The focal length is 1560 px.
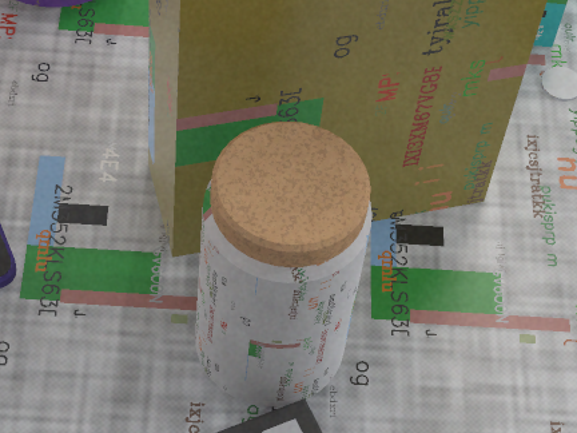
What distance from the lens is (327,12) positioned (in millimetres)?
619

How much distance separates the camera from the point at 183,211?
71.1 centimetres

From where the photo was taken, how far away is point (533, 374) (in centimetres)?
72.1

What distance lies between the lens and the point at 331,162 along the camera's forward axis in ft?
2.028

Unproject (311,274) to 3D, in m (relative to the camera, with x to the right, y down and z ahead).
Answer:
(0.009, 0.023, 0.610)

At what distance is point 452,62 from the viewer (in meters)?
0.669

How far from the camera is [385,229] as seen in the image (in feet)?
2.494

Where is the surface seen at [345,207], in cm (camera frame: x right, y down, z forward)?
(2.2, -0.3, 60.6)

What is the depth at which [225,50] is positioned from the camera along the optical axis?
622 millimetres

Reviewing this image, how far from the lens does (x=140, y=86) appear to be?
798 mm

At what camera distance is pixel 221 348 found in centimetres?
67.0

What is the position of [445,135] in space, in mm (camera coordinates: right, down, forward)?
(72, -37, 715)
